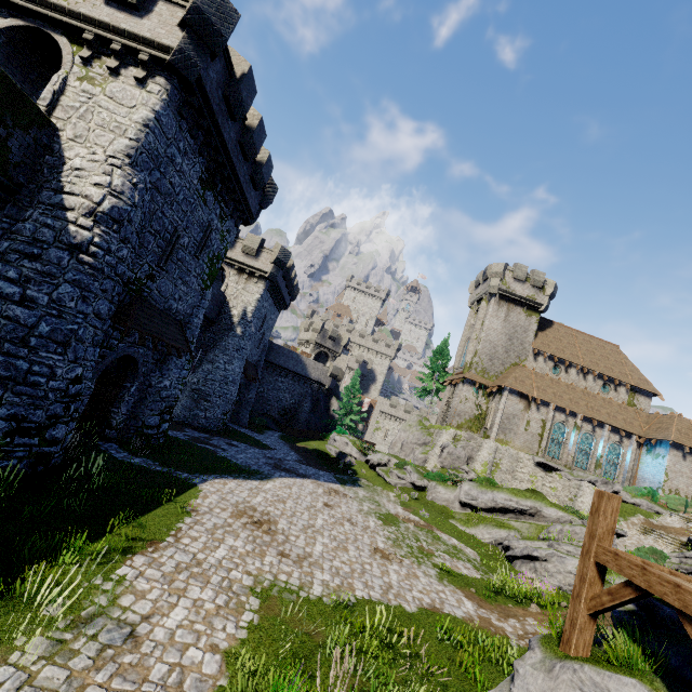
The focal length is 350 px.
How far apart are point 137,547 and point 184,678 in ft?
12.3

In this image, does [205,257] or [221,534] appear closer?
[221,534]

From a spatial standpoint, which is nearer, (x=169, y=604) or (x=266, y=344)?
(x=169, y=604)

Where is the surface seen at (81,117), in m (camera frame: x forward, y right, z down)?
(11.55, -8.83, -7.64)

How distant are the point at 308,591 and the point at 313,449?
2768 centimetres

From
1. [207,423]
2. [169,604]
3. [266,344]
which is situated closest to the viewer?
[169,604]

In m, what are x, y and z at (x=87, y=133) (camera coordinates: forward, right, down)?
(11.47, -8.58, -7.04)

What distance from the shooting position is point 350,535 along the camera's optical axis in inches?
570

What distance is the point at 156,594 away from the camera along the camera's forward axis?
695 cm

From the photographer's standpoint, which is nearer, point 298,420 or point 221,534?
point 221,534

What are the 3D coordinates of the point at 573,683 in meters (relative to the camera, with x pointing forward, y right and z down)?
(6.26, 4.12, 6.11)

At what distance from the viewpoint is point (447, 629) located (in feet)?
30.7

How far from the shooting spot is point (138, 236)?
12594 millimetres

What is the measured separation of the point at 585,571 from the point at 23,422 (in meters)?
14.6

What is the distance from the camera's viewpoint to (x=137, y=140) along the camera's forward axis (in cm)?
1163

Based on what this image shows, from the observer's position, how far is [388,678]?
6.99 m

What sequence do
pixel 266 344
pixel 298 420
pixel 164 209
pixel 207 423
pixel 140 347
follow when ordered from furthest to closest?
pixel 298 420 > pixel 266 344 > pixel 207 423 > pixel 140 347 > pixel 164 209

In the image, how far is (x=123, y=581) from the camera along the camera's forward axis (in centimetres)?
697

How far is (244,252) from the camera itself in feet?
102

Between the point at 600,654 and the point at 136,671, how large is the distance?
7950 millimetres

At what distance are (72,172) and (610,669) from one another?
1792 cm

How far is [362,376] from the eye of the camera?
71.8 m

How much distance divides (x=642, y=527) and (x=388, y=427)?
138 ft
